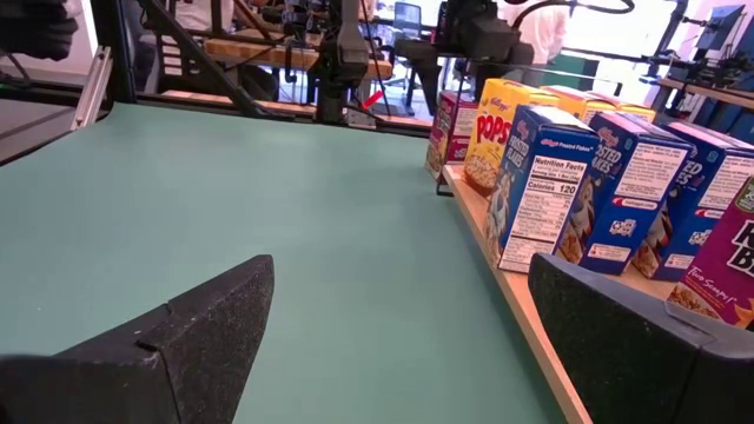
Sorting detections by x descending, would the pink box located at x=713, y=290 come before or after an object sitting exactly at the image centre?
before
Moving the blue cereal box located at x=550, y=148 which way, left or right, would make it more off-centre in the picture?
right
